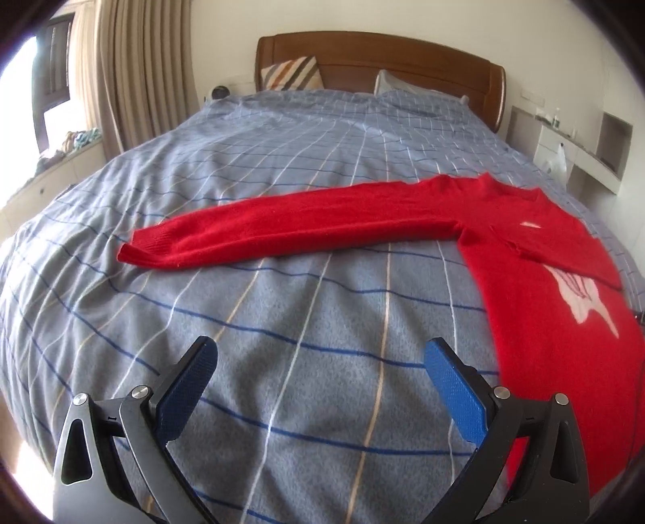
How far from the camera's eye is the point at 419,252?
0.678 ft

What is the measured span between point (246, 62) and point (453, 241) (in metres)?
2.121

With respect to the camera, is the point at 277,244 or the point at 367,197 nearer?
the point at 277,244

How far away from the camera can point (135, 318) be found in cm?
14.5

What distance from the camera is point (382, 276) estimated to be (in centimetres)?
18.4

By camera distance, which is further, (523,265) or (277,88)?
(277,88)

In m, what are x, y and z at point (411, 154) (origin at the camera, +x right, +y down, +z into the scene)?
(0.185, -0.226, 0.439)

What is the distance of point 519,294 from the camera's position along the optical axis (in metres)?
0.156

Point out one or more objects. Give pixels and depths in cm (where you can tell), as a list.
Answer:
- red knitted sweater (556,306)
- blue checked bedspread (306,322): 15.2 cm

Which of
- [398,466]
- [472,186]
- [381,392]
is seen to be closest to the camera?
[398,466]

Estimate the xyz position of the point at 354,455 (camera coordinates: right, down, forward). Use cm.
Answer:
(1.7, 9.0, 9.4)

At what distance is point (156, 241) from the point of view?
0.204m

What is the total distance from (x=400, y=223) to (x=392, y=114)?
0.986 m

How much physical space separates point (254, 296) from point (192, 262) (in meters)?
0.066

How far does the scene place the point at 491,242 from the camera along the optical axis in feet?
0.712

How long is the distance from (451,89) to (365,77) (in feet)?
1.947

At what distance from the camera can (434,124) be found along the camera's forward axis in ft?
2.803

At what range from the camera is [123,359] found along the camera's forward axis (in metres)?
0.117
